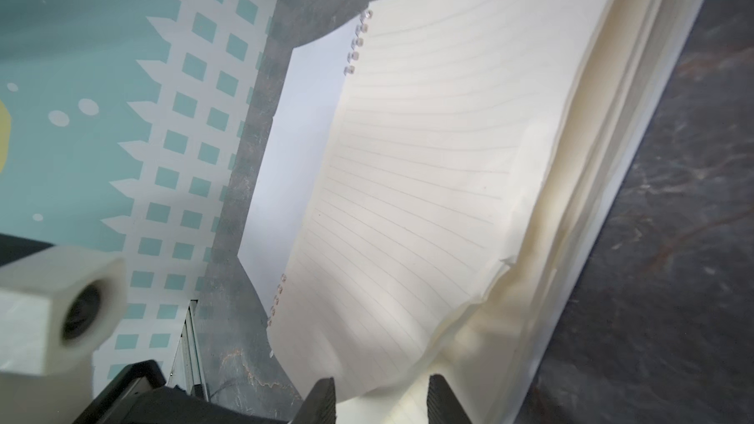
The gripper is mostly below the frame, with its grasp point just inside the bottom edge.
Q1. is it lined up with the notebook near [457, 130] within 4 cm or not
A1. no

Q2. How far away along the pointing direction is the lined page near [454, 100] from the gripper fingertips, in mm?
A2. 82

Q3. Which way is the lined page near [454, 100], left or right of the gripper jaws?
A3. right

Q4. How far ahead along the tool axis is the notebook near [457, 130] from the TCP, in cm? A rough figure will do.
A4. 7

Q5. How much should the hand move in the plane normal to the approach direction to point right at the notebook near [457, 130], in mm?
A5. right by 34, then up by 73

